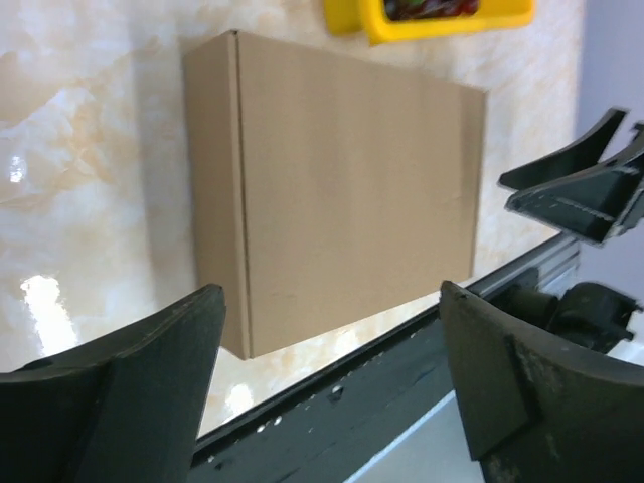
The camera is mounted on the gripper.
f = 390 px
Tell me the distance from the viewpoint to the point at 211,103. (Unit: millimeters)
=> 220 mm
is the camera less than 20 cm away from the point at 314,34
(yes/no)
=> No
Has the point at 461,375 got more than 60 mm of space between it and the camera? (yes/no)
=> Yes
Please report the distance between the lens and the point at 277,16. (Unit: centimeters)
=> 27.8 cm
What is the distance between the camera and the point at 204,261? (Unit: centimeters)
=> 25.8 cm
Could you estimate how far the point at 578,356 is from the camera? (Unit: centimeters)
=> 7.8 cm
